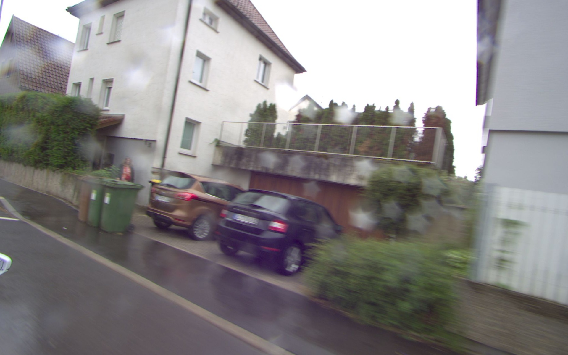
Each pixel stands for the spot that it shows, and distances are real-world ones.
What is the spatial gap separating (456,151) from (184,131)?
10.4 m

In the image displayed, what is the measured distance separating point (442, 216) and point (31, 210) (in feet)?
31.1

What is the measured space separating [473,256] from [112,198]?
21.3 feet

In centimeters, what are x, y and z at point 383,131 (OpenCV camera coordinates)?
(322, -171, 956)

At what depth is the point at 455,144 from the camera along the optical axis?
11185 millimetres

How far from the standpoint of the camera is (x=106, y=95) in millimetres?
12810

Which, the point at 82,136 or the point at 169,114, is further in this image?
the point at 169,114

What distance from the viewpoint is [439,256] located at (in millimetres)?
4054

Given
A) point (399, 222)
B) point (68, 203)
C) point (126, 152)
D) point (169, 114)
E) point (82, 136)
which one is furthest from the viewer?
point (126, 152)

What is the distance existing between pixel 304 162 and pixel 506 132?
585cm

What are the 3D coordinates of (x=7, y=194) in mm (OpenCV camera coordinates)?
(-6689, 208, 7019)

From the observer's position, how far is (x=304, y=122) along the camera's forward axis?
11.2 metres

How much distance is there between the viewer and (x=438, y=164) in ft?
27.4

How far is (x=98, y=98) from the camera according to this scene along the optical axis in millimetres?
12716

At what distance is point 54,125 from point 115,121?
7.89 ft

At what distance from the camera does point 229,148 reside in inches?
469

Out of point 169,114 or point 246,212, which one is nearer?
point 246,212

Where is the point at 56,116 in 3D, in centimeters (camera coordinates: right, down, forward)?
(-704, -204, 897)

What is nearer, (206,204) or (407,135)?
(206,204)

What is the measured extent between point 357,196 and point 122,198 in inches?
265

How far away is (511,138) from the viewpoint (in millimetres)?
4859

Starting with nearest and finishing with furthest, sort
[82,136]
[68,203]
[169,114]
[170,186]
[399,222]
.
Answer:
1. [399,222]
2. [170,186]
3. [68,203]
4. [82,136]
5. [169,114]

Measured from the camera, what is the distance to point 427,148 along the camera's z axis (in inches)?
343
